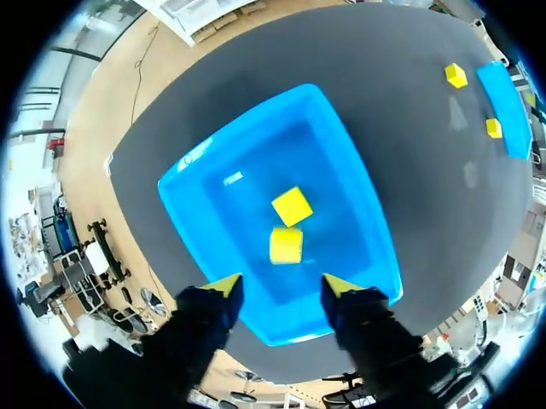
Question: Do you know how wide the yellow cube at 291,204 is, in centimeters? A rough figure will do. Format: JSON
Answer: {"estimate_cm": 3}

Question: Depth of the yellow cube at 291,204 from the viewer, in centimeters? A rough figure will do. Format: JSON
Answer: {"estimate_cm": 19}

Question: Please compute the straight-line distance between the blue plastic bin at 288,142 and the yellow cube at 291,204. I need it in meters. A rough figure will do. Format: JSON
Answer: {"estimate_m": 0.07}

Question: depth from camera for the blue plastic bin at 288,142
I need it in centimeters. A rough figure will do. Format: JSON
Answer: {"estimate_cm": 19}

